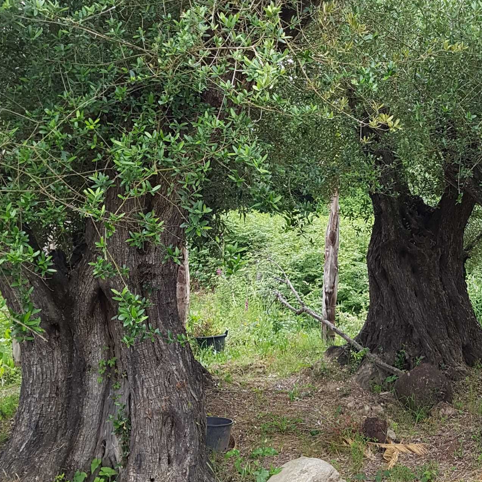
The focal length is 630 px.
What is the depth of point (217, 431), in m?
7.215
